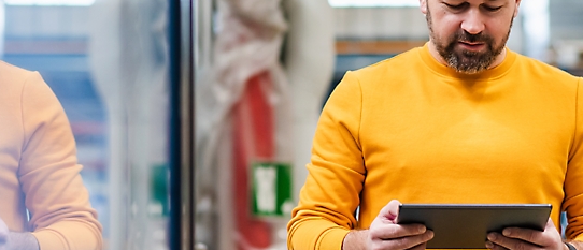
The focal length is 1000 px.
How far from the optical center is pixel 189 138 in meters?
3.65

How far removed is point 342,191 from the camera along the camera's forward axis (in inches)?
74.0

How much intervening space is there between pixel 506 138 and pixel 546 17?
26.3 ft

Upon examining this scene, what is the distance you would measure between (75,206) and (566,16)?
8.22m

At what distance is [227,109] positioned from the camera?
4.25 m

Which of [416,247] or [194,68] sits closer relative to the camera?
[416,247]

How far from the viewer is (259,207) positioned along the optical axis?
4.23m

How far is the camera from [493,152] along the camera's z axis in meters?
1.82

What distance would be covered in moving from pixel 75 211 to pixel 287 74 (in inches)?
94.1

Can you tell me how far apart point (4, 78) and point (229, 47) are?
251cm

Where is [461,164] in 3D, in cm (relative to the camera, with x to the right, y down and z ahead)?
(31, 7, 182)

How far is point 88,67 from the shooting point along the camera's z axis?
7.29ft

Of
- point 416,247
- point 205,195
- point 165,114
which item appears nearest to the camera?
point 416,247

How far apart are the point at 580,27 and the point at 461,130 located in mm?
8025

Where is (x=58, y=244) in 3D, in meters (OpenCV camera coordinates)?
(-0.43, 0.22, 1.85)

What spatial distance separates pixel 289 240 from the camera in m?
1.88

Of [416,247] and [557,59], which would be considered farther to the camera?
[557,59]

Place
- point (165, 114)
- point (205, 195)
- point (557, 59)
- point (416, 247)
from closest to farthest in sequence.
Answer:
1. point (416, 247)
2. point (165, 114)
3. point (205, 195)
4. point (557, 59)

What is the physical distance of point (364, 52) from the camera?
1614 cm

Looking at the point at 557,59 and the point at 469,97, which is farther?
the point at 557,59

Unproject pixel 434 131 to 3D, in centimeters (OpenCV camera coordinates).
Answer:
(26, 1, 184)

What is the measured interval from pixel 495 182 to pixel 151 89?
63.4 inches

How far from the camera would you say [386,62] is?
1.97 m
